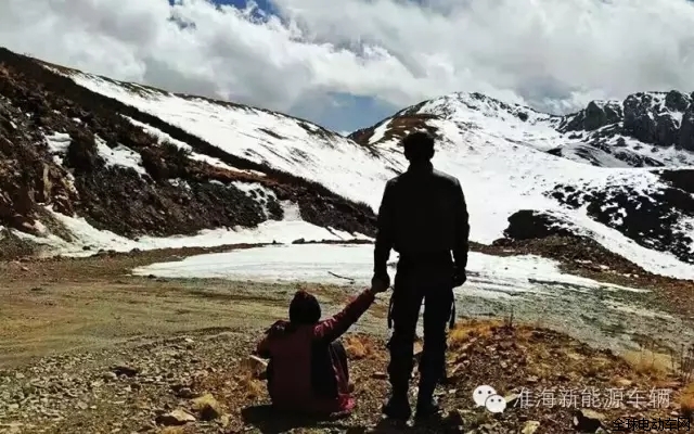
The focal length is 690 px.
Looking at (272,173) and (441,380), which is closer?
(441,380)

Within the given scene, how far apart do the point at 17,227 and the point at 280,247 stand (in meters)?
9.08

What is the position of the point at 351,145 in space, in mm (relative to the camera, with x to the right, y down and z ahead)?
(558, -8115, 78375)

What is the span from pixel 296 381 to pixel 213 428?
2.48 feet

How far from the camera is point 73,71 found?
63.1 m

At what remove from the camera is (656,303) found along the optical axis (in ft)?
54.9

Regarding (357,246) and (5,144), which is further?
(357,246)

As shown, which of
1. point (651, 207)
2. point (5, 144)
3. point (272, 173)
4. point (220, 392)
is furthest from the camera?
point (651, 207)

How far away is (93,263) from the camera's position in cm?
1811

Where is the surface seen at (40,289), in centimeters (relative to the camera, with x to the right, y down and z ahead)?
(-569, 134, 1274)

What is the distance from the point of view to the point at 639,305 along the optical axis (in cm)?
1619

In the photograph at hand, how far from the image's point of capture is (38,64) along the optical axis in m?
56.2

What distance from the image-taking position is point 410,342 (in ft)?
18.5

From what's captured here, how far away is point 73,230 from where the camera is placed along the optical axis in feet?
72.3

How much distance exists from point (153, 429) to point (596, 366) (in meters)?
4.25

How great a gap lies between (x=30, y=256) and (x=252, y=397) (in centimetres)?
1442

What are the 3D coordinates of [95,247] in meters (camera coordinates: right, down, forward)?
(-7.97, 0.98, 21.77)

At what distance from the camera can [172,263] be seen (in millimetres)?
19312

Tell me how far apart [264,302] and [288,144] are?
2109 inches

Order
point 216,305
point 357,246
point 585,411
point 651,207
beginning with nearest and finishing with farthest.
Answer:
point 585,411 → point 216,305 → point 357,246 → point 651,207

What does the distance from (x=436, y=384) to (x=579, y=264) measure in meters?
19.3

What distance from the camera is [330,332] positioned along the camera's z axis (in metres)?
5.71

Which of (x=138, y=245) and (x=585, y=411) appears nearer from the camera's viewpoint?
(x=585, y=411)
